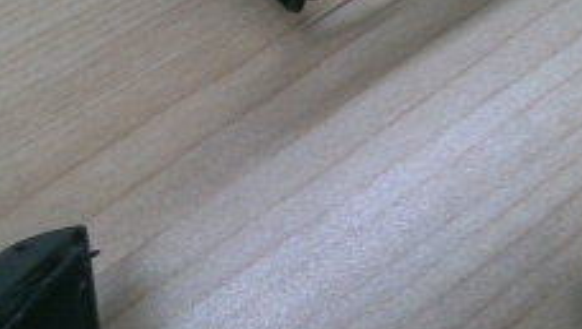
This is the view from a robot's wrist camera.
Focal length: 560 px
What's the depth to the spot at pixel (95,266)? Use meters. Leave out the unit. 0.106
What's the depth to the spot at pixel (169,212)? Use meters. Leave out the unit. 0.110
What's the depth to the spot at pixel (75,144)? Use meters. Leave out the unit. 0.117
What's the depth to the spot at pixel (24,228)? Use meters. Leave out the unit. 0.109
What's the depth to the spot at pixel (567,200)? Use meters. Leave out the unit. 0.107
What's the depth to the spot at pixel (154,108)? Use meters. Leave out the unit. 0.119
